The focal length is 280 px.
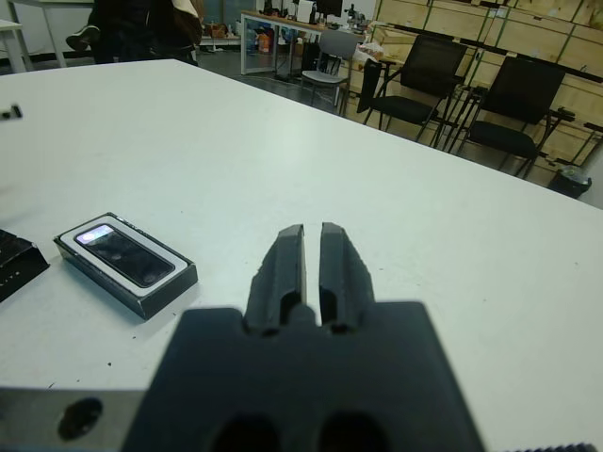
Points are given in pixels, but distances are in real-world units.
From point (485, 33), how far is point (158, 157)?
3.023 meters

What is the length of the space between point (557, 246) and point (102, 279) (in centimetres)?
50.8

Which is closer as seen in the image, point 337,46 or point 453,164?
point 453,164

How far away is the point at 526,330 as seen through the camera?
0.822 feet

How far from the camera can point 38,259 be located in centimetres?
21.3

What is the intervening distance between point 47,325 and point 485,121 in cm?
306.8

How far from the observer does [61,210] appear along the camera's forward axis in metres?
0.280

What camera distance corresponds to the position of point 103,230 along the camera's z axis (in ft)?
0.773

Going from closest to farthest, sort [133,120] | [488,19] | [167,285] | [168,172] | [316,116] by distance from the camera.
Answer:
1. [167,285]
2. [168,172]
3. [133,120]
4. [316,116]
5. [488,19]

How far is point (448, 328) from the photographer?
241mm

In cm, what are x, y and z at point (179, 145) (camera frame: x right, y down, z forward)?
(-20.0, -14.7, 42.5)

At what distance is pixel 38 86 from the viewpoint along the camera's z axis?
53.9cm

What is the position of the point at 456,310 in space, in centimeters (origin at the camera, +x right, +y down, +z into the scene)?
(13.4, 6.3, 25.7)

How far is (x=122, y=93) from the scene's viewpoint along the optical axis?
1.837 feet

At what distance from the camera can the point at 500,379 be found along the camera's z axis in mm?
211

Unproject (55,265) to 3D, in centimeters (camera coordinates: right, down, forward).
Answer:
(-21.2, 1.9, 22.8)

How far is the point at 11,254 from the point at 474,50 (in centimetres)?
321.3

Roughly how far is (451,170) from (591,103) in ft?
8.865

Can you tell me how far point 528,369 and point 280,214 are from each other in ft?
0.894

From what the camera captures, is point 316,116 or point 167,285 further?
point 316,116

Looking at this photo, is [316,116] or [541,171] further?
[541,171]

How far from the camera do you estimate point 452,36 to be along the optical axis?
2.441m

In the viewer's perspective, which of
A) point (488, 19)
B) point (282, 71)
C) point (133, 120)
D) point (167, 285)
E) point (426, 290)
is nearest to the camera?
point (167, 285)
